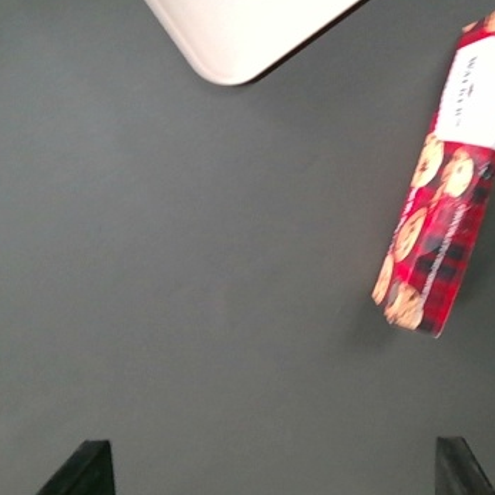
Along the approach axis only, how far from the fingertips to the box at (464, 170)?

23.7 centimetres

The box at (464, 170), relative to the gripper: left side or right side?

Right

